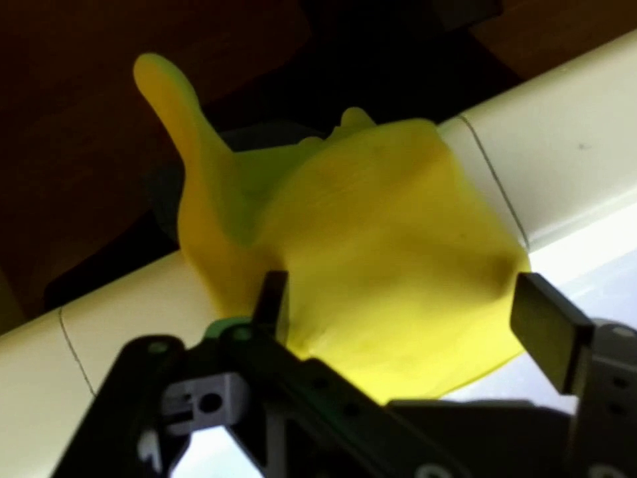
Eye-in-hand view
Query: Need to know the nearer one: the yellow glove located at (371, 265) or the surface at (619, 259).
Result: yellow glove located at (371, 265)
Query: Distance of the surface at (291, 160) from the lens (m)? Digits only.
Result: 0.191
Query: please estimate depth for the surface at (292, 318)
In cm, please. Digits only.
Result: 15.9
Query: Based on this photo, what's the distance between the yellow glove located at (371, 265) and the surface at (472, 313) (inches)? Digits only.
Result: 1.6
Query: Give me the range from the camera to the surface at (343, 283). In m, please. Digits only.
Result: 0.159
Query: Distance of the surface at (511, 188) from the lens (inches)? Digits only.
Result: 6.5
